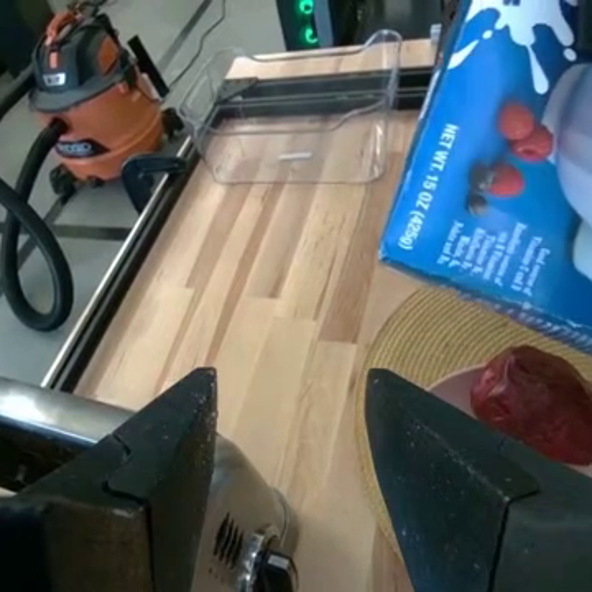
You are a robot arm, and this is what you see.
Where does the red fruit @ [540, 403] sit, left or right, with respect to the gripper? Right!
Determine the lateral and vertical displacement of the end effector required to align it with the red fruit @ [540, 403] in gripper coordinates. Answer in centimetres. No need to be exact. It's 18 centimetres right and 13 centimetres down in the gripper's frame.
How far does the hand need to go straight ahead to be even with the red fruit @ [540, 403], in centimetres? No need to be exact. That'd be 21 centimetres.
